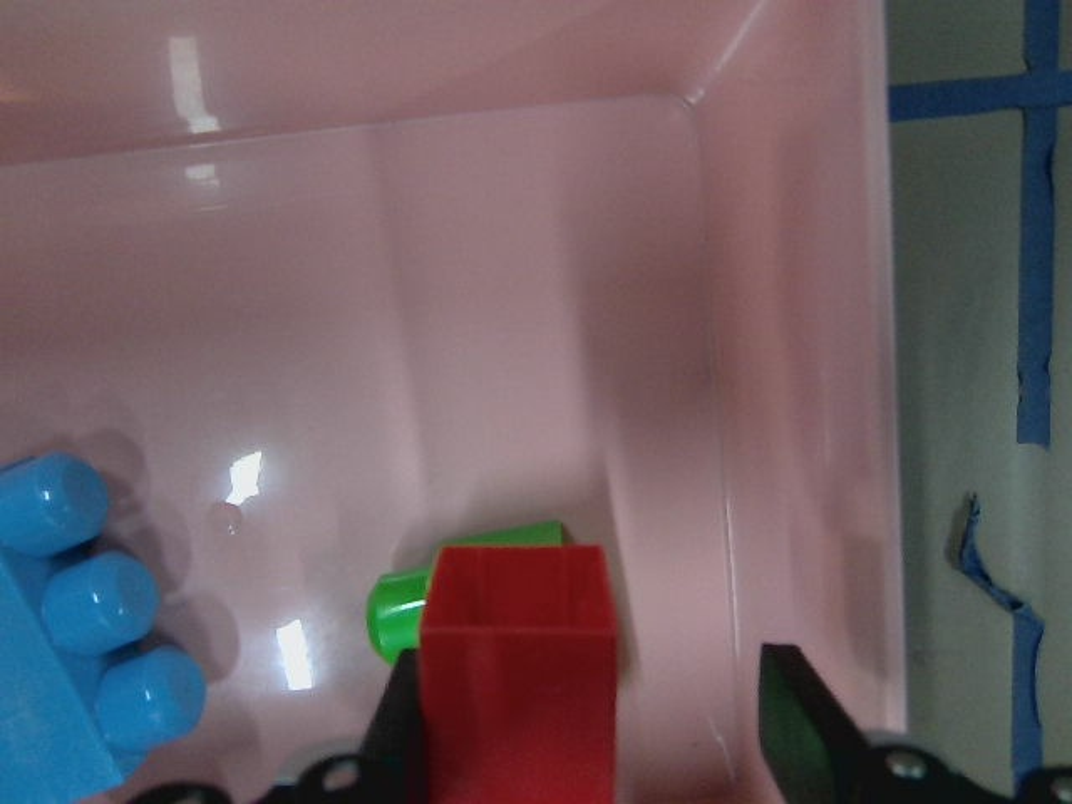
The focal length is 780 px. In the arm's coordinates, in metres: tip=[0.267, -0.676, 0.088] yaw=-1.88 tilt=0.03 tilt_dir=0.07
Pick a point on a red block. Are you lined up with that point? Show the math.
Red block: at (520, 632)
Spot straight below the gripper: (596, 682)
Offset right in the picture ≈ -0.014 m
Offset up in the picture ≈ 0.018 m
Picture right, in the arm's axes = (cos(yaw), sin(yaw)) = (cos(-1.88), sin(-1.88)) = (-0.304, -0.953)
Picture up, in the arm's axes = (-sin(yaw), cos(yaw)) = (0.953, -0.304)
Move = offset right · picture right + offset up · picture up = -0.014 · (-0.304, -0.953) + 0.018 · (0.953, -0.304) = (0.021, 0.008) m
New position = tip + move = (0.267, -0.676) + (0.021, 0.008) = (0.288, -0.668) m
Length of the move = √(0.021² + 0.008²) = 0.022 m
Lined up (within 0.02 m)? 0.022 ≥ 0.02, so no
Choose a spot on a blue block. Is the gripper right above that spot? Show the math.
Blue block: at (87, 702)
Spot straight below the gripper: (596, 682)
Offset right in the picture ≈ -0.141 m
Offset up in the picture ≈ -0.029 m
Picture right, in the arm's axes = (cos(yaw), sin(yaw)) = (cos(-1.88), sin(-1.88)) = (-0.304, -0.953)
Picture up, in the arm's axes = (-sin(yaw), cos(yaw)) = (0.953, -0.304)
Move = offset right · picture right + offset up · picture up = -0.141 · (-0.304, -0.953) + (-0.029) · (0.953, -0.304) = (0.015, 0.143) m
New position = tip + move = (0.267, -0.676) + (0.015, 0.143) = (0.282, -0.533) m
Length of the move = √(0.015² + 0.143²) = 0.144 m
Lined up (within 0.02 m)? 0.144 ≥ 0.02, so no
